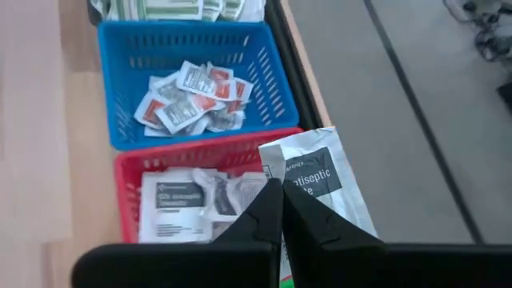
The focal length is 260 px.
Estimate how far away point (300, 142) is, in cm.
11.4
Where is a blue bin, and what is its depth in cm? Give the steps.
Pixel: (146, 48)
Opposite edges: (104, 87), (282, 66)
Size in the image = sqrt((282 - 104)**2 + (87 - 66)**2) = 179 px
Actual size ~ 15.1 cm
Distance = focal length * actual size / size in the image = 260 * 15.1 / 179 = 21.9 cm
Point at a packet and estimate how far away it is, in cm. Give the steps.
Pixel: (187, 109)
Opposite edges: (162, 123), (211, 98)
Size in the image = sqrt((211 - 162)**2 + (123 - 98)**2) = 55 px
Actual size ~ 5.2 cm
Distance = focal length * actual size / size in the image = 260 * 5.2 / 55 = 24.6 cm
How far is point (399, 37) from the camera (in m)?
1.851
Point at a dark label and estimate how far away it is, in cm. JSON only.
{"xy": [312, 173], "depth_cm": 11.1}
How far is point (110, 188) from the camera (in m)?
0.221
